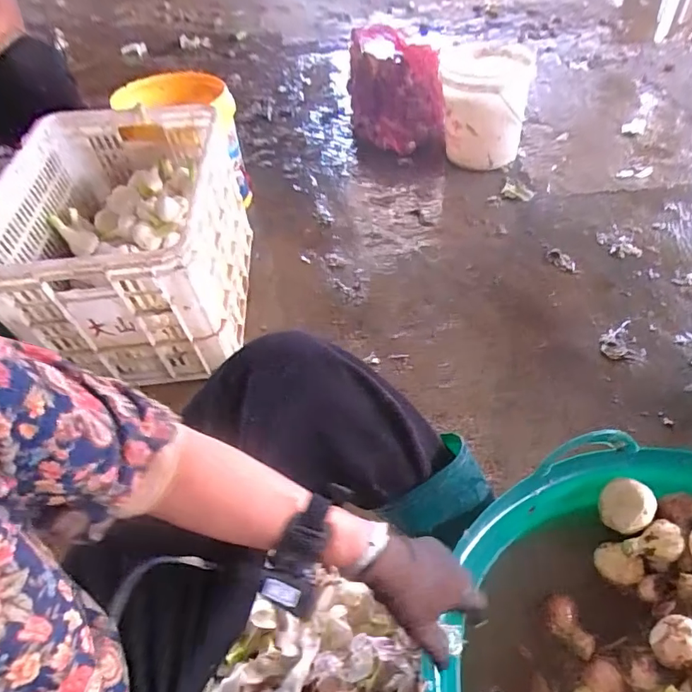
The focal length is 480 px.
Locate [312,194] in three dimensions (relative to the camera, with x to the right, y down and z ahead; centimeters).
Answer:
(-7.4, -40.4, 145.0)

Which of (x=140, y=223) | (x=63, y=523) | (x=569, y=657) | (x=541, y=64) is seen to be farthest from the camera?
(x=541, y=64)

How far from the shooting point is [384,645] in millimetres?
523

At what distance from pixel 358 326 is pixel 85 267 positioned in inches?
19.64

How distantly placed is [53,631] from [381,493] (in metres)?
0.320

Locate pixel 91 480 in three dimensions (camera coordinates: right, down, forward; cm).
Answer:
(-14.1, 7.9, 28.8)

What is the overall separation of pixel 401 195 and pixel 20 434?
125.6cm

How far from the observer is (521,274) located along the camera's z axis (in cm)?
110.9

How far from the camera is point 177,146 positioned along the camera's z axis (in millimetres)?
1193

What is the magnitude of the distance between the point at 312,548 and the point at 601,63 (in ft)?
7.863

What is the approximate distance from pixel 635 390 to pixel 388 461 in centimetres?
63.1

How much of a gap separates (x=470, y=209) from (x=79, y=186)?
0.929 meters

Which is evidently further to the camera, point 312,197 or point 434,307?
point 312,197

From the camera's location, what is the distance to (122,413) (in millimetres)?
315

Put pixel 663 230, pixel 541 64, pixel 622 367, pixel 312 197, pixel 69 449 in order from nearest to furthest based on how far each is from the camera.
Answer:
pixel 69 449, pixel 622 367, pixel 663 230, pixel 312 197, pixel 541 64

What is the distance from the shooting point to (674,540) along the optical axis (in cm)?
48.4

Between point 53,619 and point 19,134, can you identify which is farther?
point 19,134

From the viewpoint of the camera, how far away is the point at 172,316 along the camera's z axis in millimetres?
896

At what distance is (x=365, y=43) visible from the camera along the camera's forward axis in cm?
174.1

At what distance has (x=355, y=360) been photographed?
481 mm

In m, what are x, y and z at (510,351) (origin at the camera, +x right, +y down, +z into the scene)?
(0.338, 0.014, 0.940)

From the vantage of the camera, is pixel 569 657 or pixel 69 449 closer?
pixel 69 449

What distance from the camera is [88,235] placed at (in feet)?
3.520
